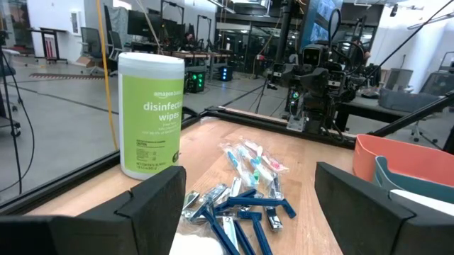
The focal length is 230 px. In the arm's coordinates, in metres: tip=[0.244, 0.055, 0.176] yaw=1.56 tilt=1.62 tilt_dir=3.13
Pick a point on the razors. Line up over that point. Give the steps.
Razors: at (244, 214)
Where the gripper would land: below the picture
Gap right in the picture ≈ 0.033 m
Gap up in the picture ≈ 0.189 m
Picture right, in the arm's axes = (cos(yaw), sin(yaw)) = (cos(1.56), sin(1.56)) = (0.011, 1.000)
Picture up, in the arm's axes = (-sin(yaw), cos(yaw)) = (-1.000, 0.011)
Move = gap right * picture right + gap up * picture up = 0.033 * (0.011, 1.000) + 0.189 * (-1.000, 0.011) = (-0.189, 0.035) m
Target = tip + move = (0.244, 0.055) + (-0.189, 0.035) = (0.055, 0.090) m
Length of the move = sqrt((-0.189)^2 + 0.035^2) = 0.192 m
Lined up already (within 0.02 m)? 0.192 >= 0.02, so no
